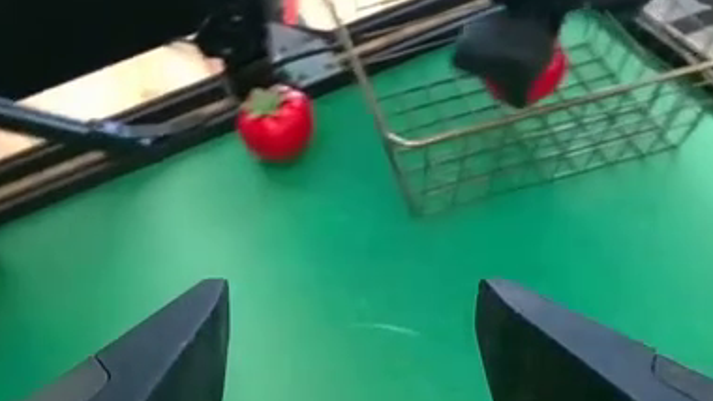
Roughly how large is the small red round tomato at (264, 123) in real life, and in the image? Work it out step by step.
Physical span ≈ 6.9 cm
Opposite edges: (237, 123), (312, 123)
Span in the image = 312 - 237 = 75 px
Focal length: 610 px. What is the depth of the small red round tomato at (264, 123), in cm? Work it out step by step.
Depth = focal length * physical span / span in the image = 610 * 6.9 / 75 = 56.1 cm
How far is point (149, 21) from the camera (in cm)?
158.5
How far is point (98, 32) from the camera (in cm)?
157.0
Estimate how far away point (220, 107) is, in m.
0.641
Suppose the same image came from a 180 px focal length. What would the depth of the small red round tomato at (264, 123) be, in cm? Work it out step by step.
Depth = focal length * physical span / span in the image = 180 * 6.9 / 75 = 16.6 cm
